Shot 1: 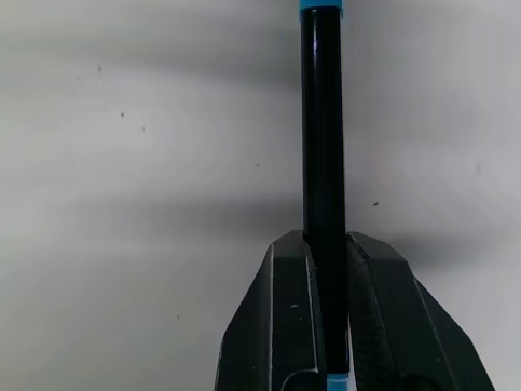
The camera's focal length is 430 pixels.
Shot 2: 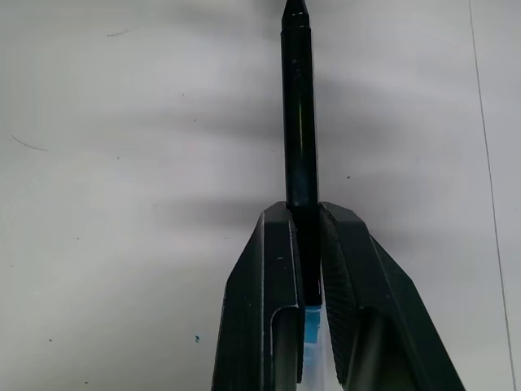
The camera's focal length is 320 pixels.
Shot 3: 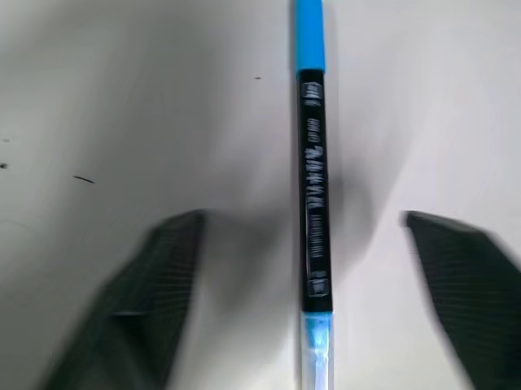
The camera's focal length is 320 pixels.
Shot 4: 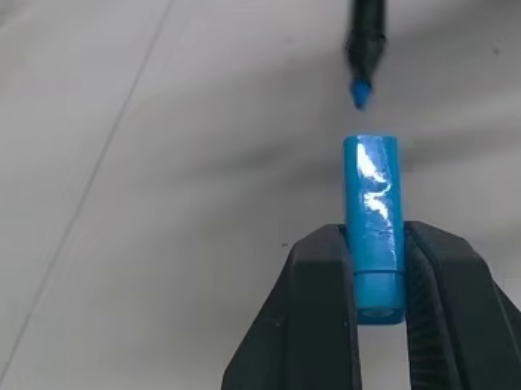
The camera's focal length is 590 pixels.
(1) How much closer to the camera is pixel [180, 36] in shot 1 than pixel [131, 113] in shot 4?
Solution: 9.2 inches
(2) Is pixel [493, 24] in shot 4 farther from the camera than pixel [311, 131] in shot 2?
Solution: yes
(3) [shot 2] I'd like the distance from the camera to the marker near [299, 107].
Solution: 3.7 inches
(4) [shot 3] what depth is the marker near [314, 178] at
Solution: 4.3 inches
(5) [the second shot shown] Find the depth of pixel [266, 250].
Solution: 2.8 inches
